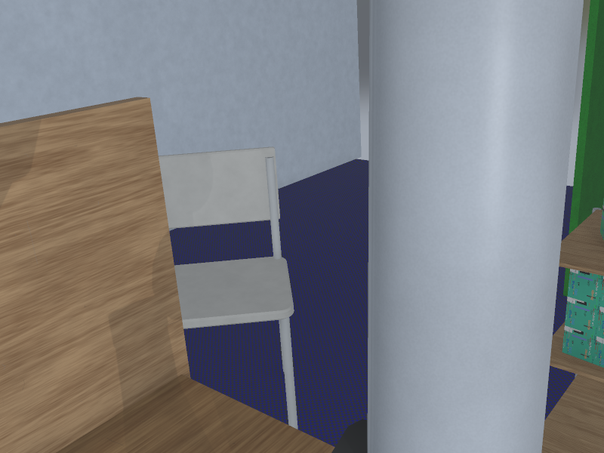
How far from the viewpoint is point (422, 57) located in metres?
0.166

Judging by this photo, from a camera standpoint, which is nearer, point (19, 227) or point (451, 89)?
point (451, 89)

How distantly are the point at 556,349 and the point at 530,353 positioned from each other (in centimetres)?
95.7

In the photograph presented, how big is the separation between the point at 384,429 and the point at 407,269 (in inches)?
2.34

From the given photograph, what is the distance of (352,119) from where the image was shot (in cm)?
512.0

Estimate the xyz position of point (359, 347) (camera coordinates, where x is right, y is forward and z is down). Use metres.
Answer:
(0.224, 2.450, 0.477)

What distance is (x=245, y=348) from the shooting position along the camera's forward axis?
8.192 feet

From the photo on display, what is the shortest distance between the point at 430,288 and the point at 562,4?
0.274 ft

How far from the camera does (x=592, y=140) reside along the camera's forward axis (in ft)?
8.402

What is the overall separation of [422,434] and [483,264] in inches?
2.34

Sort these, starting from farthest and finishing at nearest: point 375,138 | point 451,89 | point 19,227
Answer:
point 19,227
point 375,138
point 451,89

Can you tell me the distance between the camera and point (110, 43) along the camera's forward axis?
332.4cm

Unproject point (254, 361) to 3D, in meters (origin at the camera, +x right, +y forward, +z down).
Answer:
(-0.182, 2.404, 0.521)

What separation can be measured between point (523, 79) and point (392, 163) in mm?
42

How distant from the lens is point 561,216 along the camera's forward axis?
0.182 m

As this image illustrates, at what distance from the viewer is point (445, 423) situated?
0.622 feet

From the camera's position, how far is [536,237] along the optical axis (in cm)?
17.5

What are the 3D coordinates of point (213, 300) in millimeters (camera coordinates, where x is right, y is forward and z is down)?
(-270, 1892, 224)

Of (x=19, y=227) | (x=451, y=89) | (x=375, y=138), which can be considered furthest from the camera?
(x=19, y=227)

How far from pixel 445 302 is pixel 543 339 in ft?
0.118

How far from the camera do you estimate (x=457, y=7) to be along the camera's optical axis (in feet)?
0.516

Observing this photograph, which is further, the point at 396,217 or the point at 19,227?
the point at 19,227

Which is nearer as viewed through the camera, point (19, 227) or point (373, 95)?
point (373, 95)
